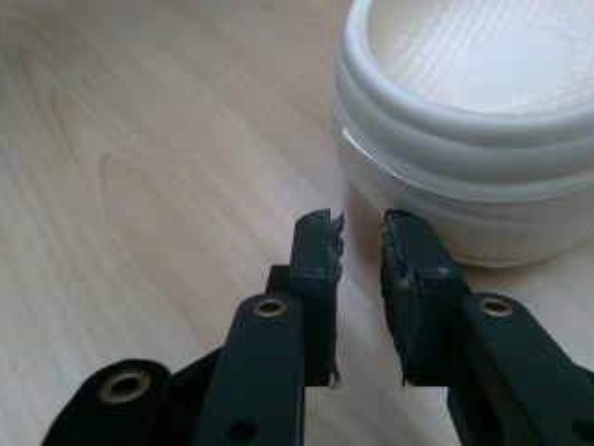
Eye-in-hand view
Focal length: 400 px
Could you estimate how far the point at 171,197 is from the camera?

162mm

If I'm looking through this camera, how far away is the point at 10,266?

162mm

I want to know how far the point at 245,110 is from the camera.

177mm

